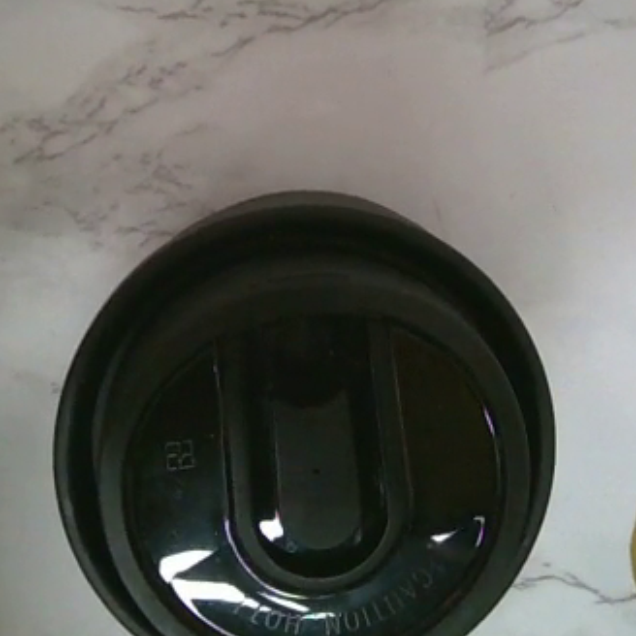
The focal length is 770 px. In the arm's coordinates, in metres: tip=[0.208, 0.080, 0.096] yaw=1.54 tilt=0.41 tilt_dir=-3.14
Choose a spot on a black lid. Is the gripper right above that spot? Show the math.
Black lid: at (307, 445)
Where the gripper would land: (283, 423)
Error right in the picture ≈ 0.004 m
Error up in the picture ≈ -0.004 m
Picture right, in the arm's axes = (cos(yaw), sin(yaw)) = (cos(1.54), sin(1.54)) = (0.031, 1.000)
Picture up, in the arm's axes = (-sin(yaw), cos(yaw)) = (-1.000, 0.031)
Move = error right × picture right + error up × picture up = 0.004 × (0.031, 1.000) + (-0.004) × (-1.000, 0.031) = (0.004, 0.004) m
New position = tip + move = (0.208, 0.080) + (0.004, 0.004) = (0.212, 0.084) m
Distance to move = √(0.004² + 0.004²) = 0.006 m
Lined up (within 0.02 m)? 0.006 < 0.02, so yes
